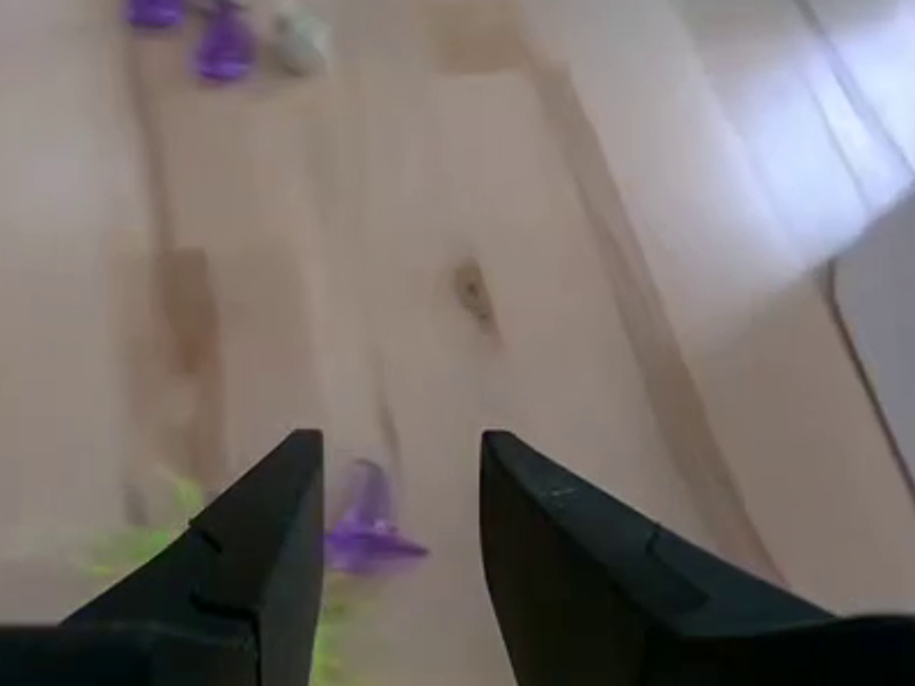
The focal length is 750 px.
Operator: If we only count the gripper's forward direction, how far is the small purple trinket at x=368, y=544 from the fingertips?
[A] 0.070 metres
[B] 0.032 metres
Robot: B
